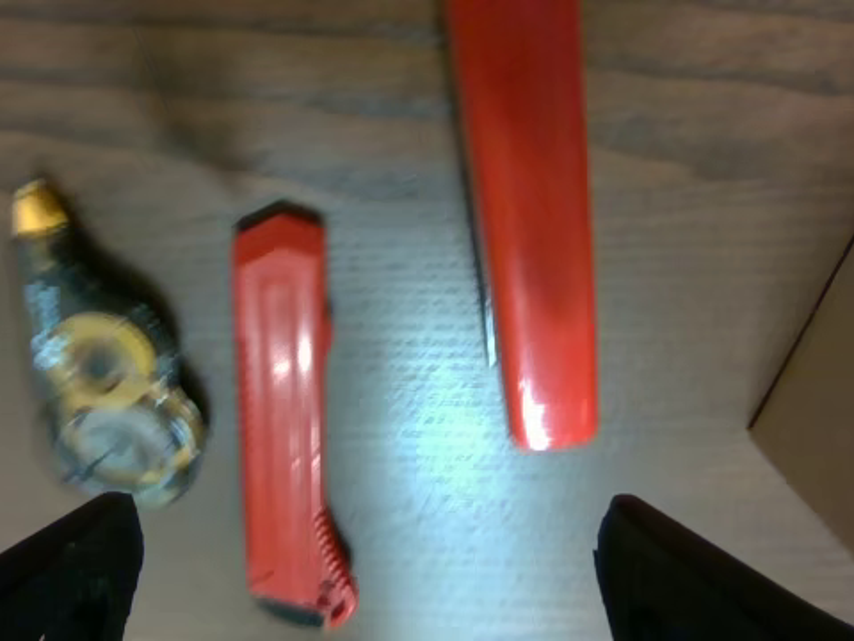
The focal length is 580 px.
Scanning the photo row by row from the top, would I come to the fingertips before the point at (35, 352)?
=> No
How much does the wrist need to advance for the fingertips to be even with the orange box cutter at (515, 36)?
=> 0.042 m
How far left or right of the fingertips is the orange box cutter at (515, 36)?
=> 0.028 m right
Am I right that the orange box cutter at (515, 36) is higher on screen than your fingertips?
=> Yes
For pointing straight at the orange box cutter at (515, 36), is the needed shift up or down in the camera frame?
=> Up
